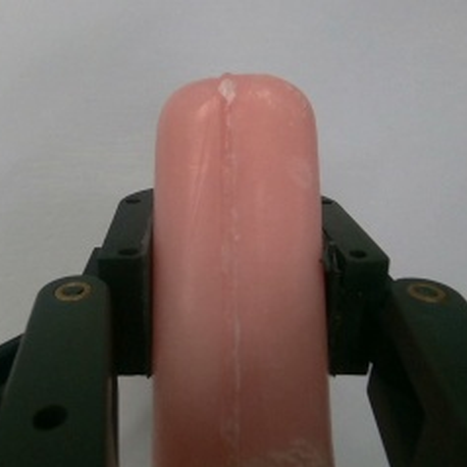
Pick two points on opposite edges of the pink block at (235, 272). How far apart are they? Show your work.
Actual span ≈ 3.3 cm
Edge pixels: (154, 272), (320, 272)
Span in the image = 320 − 154 = 166 px
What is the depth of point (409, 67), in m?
0.176
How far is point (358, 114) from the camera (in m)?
0.170
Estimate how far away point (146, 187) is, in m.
0.159
